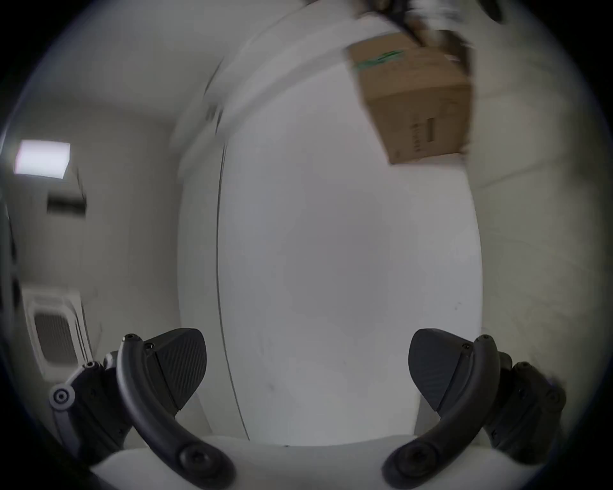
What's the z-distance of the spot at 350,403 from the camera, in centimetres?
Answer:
34.4 cm
